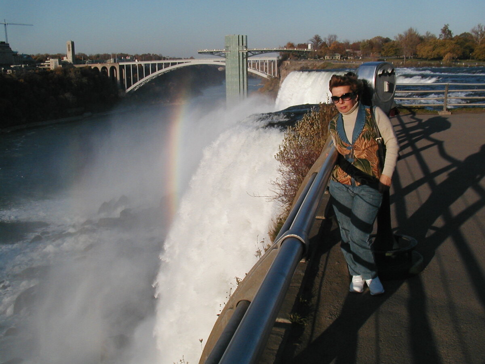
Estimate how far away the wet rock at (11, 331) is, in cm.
1056.2
